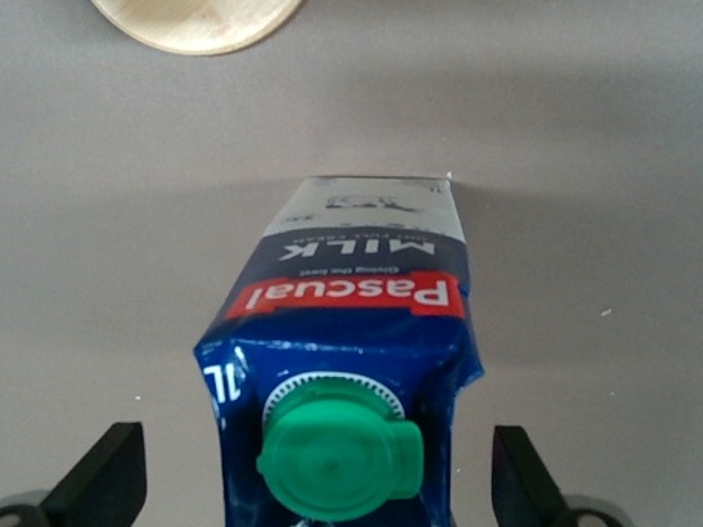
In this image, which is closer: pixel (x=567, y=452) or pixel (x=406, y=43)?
pixel (x=406, y=43)
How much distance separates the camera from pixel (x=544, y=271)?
roughly 12.5 inches
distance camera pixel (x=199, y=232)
roughly 12.8 inches
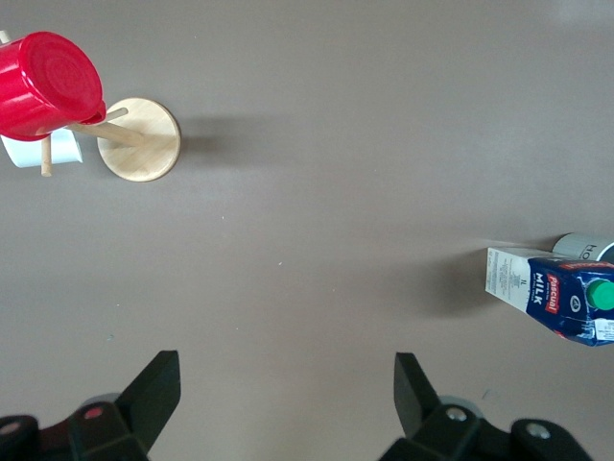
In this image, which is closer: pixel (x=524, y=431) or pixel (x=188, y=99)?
pixel (x=524, y=431)
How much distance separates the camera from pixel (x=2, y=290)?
roughly 23.8 inches
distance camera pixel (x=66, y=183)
roughly 22.9 inches
